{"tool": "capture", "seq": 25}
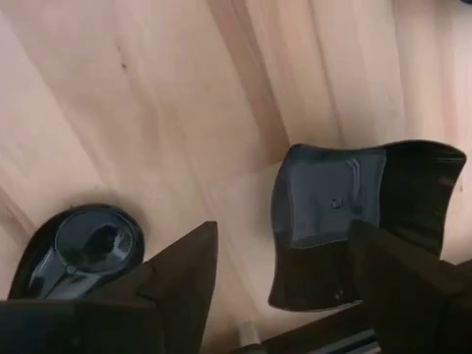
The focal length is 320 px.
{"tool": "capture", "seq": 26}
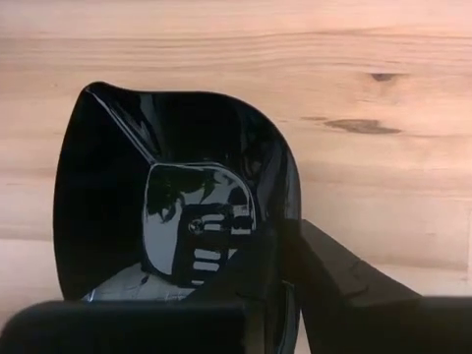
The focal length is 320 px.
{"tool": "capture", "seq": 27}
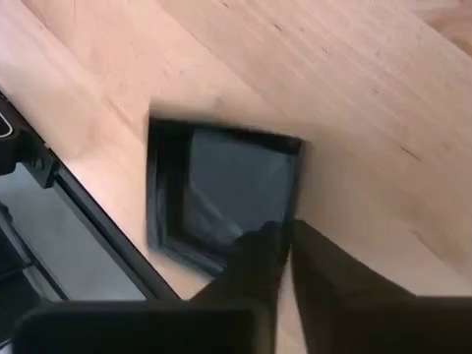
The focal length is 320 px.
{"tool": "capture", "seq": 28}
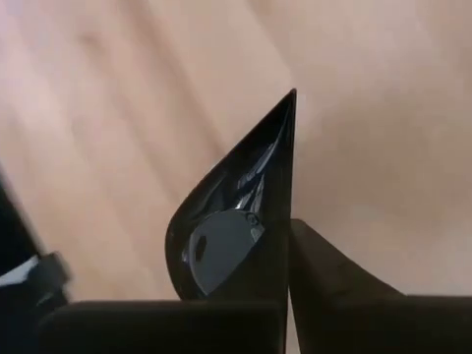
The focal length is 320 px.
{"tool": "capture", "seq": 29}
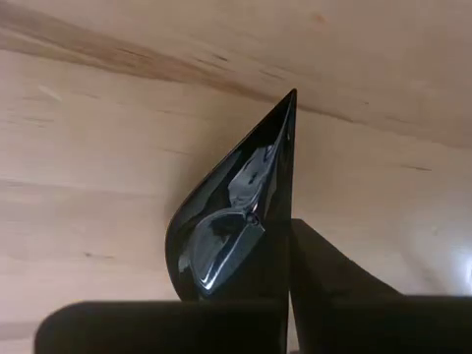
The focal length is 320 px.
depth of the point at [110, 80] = 97 mm
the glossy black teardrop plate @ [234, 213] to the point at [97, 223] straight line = 53 mm
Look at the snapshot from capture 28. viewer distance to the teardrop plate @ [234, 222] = 112 mm
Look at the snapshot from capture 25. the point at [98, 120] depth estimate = 147 mm
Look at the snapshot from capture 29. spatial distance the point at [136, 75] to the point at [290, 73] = 50 mm
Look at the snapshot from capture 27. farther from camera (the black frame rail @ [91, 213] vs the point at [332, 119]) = the black frame rail @ [91, 213]
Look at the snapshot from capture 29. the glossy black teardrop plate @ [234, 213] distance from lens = 118 mm
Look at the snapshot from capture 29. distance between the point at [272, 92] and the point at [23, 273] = 120 mm
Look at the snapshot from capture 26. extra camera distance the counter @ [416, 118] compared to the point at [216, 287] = 46 mm
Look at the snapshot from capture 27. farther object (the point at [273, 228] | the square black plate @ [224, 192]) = the square black plate @ [224, 192]
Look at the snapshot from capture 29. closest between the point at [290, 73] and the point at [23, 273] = the point at [290, 73]
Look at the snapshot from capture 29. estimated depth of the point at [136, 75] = 98 mm
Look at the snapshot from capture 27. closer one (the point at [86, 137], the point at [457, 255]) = the point at [457, 255]
